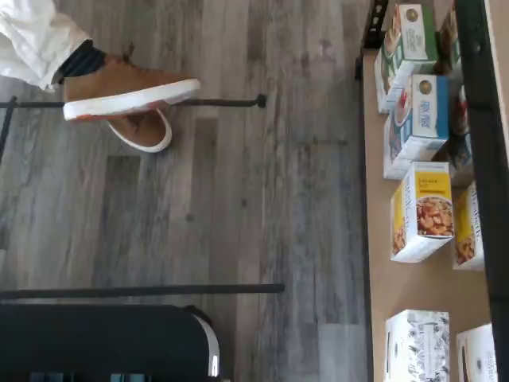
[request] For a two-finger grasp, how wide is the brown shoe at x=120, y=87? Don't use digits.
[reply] four inches
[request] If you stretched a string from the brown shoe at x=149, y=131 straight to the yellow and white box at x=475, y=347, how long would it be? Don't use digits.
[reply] thirty-two inches
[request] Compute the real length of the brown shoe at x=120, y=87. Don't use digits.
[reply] nine inches
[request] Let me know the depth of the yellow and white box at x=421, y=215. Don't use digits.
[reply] thirty-one inches
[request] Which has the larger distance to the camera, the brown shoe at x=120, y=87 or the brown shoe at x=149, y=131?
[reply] the brown shoe at x=149, y=131
